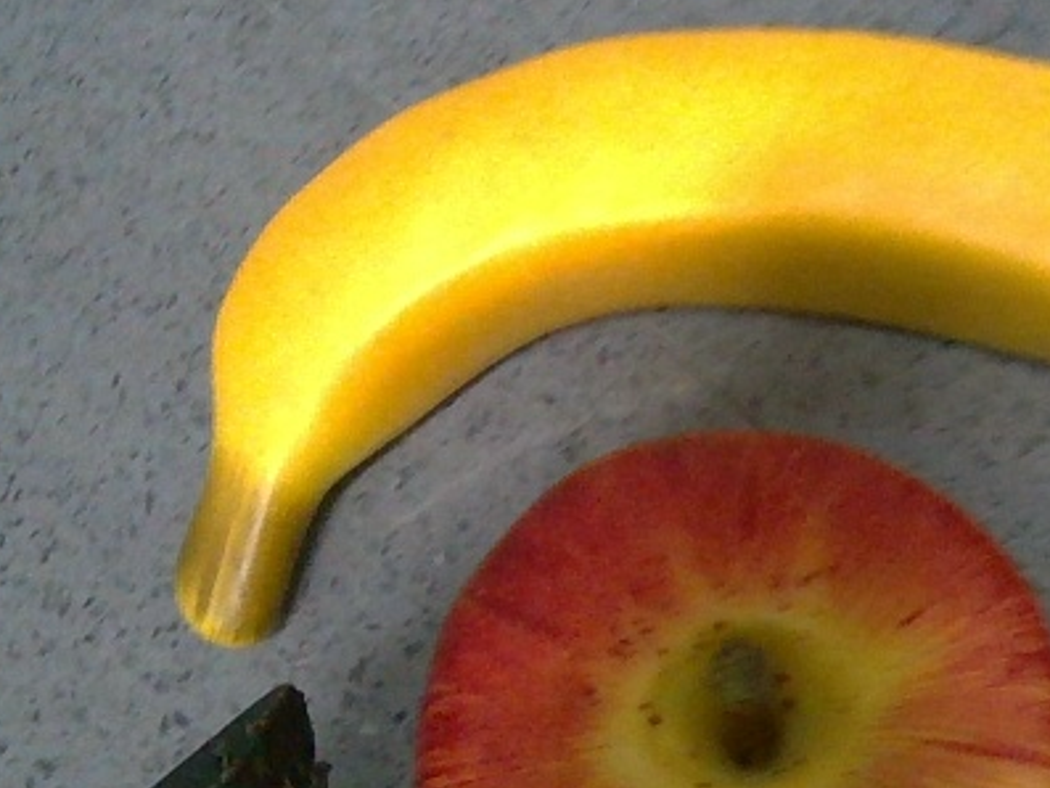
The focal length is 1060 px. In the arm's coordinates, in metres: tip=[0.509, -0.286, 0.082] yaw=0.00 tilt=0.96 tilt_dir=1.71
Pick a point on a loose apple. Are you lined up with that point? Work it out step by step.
Loose apple: at (749, 752)
Where the gripper would land, going straight down: (729, 697)
Gap right in the image ≈ 0.002 m
Gap up in the image ≈ -0.006 m
Image right, in the arm's axes = (cos(yaw), sin(yaw)) = (cos(0.00), sin(0.00)) = (1.000, 0.000)
Image up, in the arm's axes = (-sin(yaw), cos(yaw)) = (0.000, 1.000)
Move = gap right × image right + gap up × image up = 0.002 × (1.000, 0.000) + (-0.006) × (0.000, 1.000) = (0.002, -0.006) m
Target = tip + move = (0.509, -0.286) + (0.002, -0.006) = (0.511, -0.292) m
Distance to move = √(0.002² + (-0.006)²) = 0.006 m
Lined up (within 0.02 m)? 0.006 < 0.02, so yes
